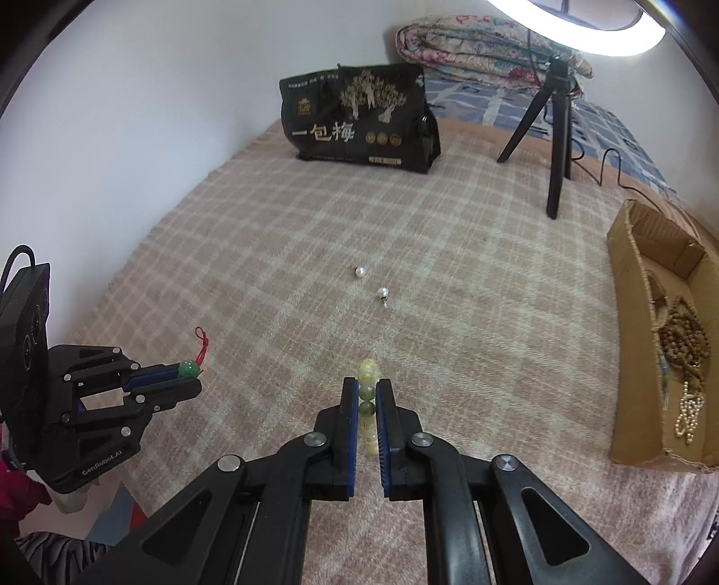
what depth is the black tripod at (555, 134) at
approximately 8.3 inches

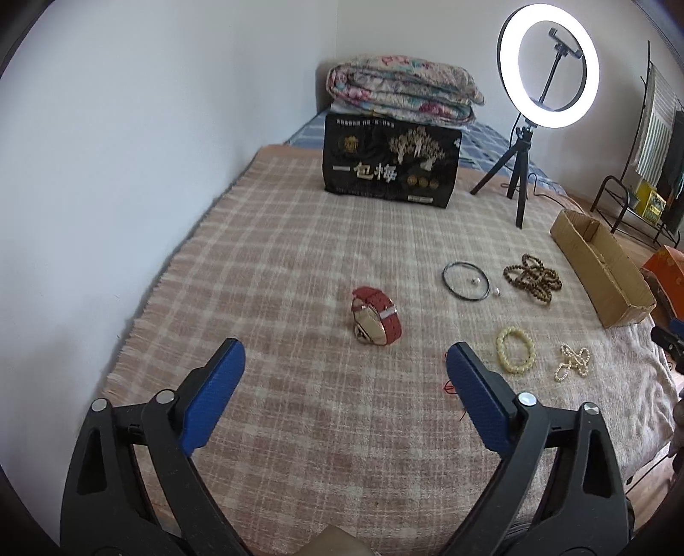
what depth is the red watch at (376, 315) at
approximately 9.2 inches

